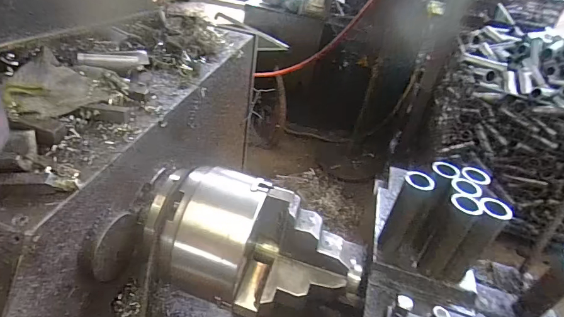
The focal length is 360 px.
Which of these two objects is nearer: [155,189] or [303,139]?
[155,189]

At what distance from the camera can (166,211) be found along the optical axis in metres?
0.519

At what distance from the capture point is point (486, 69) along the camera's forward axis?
169.1 centimetres

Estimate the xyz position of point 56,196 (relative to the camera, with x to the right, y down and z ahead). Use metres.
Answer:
(-0.255, 0.043, 0.398)

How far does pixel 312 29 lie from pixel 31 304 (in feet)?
6.973

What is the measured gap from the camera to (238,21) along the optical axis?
2452 millimetres

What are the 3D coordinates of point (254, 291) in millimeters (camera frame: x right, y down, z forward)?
(-40, 192, 524)

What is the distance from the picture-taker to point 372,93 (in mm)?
2245

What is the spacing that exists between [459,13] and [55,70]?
79.30 inches

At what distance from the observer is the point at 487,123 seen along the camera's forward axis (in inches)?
66.56

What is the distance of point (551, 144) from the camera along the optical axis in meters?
1.632

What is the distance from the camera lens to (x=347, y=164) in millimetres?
2341

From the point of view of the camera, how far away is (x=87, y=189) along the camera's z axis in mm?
423

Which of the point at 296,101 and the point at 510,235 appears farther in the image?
the point at 296,101

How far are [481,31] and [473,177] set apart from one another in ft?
5.635

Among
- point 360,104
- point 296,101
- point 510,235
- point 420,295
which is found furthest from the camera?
point 296,101

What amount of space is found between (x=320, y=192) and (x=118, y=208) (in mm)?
1200

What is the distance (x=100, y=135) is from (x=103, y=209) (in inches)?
4.02

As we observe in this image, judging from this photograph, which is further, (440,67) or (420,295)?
(440,67)

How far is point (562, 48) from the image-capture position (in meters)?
1.770

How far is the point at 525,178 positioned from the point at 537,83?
43.0 cm

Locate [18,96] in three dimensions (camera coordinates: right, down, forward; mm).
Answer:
(-334, -79, 445)

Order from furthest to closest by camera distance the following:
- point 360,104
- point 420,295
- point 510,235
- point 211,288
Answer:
point 360,104 > point 510,235 > point 420,295 > point 211,288
